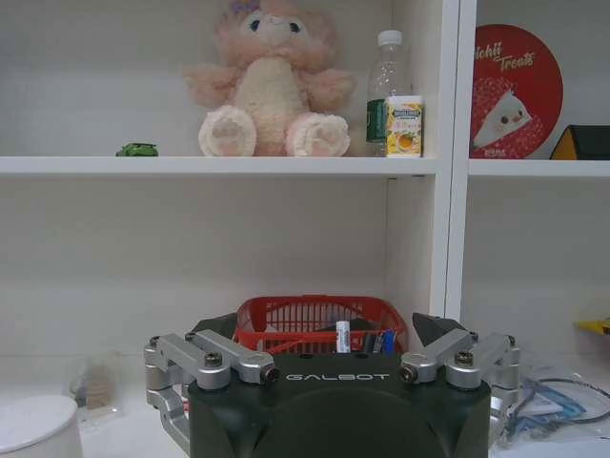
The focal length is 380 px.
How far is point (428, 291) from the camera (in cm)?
46.0
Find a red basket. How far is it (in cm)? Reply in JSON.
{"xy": [274, 324], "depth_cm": 68.2}
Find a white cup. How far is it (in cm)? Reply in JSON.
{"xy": [39, 426], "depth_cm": 34.2}
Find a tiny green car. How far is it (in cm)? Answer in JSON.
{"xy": [134, 150], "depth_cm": 48.7}
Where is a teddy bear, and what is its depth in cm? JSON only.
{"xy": [274, 93], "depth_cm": 52.9}
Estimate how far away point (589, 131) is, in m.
0.584
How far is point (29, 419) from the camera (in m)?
0.352
